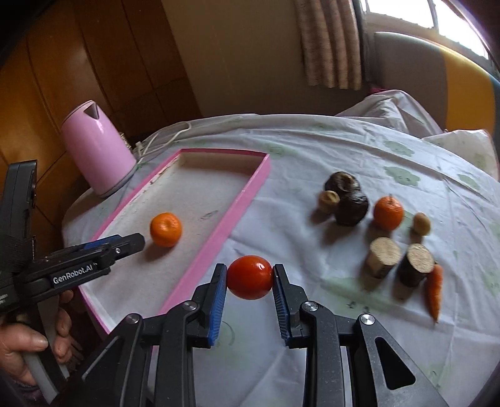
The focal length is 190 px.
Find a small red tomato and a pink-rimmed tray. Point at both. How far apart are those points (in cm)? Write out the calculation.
Small red tomato: at (250, 273), depth ≈ 10.9 cm
Pink-rimmed tray: at (209, 187), depth ≈ 28.4 cm
Gap in the image plane ≈ 9.9 cm
Depth gap = 28.4 - 10.9 = 17.5 cm
Straight-line distance = √(gap in the image plane² + depth gap²) = √(9.9² + 17.5²) = 20.1 cm
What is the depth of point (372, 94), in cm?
51.6
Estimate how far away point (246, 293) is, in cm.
10.9
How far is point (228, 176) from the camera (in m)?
0.293
